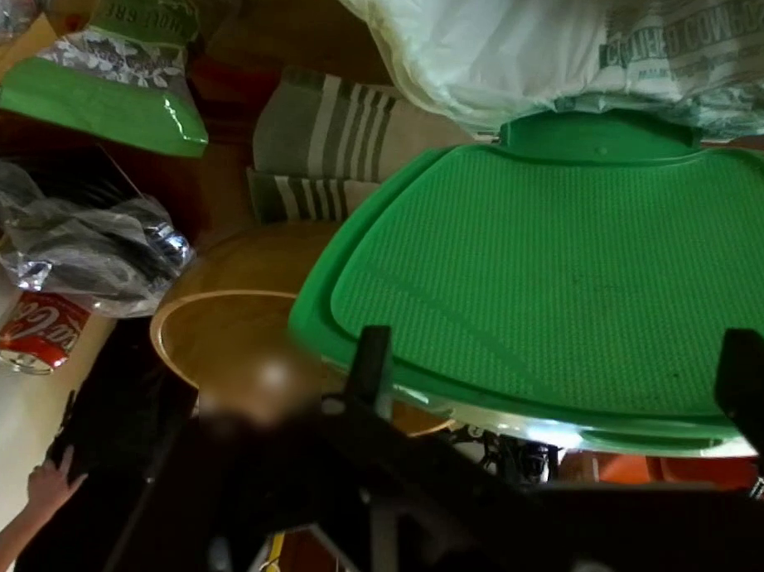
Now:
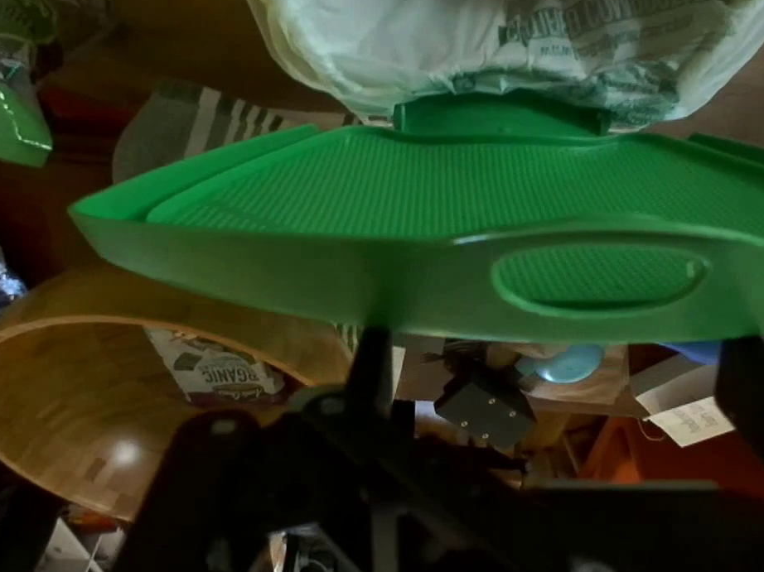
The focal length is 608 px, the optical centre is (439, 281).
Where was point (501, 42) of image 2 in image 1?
[601, 65]
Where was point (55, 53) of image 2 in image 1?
[199, 46]
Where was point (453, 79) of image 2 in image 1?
[554, 100]
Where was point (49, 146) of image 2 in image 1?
[205, 140]
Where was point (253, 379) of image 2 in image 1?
hidden
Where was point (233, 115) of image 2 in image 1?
[352, 98]
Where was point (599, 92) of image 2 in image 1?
[693, 113]
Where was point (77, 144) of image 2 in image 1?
[224, 127]
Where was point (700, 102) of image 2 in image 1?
out of view
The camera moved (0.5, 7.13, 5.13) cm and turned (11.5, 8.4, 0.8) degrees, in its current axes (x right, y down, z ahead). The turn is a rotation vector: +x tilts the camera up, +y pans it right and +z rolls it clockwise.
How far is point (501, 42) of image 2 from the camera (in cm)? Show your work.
Same point in image 1: (601, 65)
Lens distortion: small
Corrected for the turn = (601, 65) rotated by (-11.5, -8.4, -0.8) degrees = (501, 197)
Shift in y = 197 - 42 = 155 px
Pixels from centre = 197 - 281 = -84 px
Depth = (focal length * move down - pixels from centre * move ahead) / shift = (608 * 7.13 - (-84) * 5.13) / 155 = (4335.04 - (-430.92)) / 155 = 4765.96 / 155 = 30.7 cm
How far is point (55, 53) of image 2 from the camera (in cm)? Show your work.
Same point in image 1: (199, 46)
Lens distortion: small
Corrected for the turn = (199, 46) rotated by (-11.5, -8.4, -0.8) degrees = (103, 171)
Shift in y = 171 - 53 = 118 px
Pixels from centre = 171 - 281 = -110 px
Depth = (focal length * move down - pixels from centre * move ahead) / shift = (608 * 7.13 - (-110) * 5.13) / 118 = (4335.04 - (-564.3)) / 118 = 4899.34 / 118 = 41.5 cm
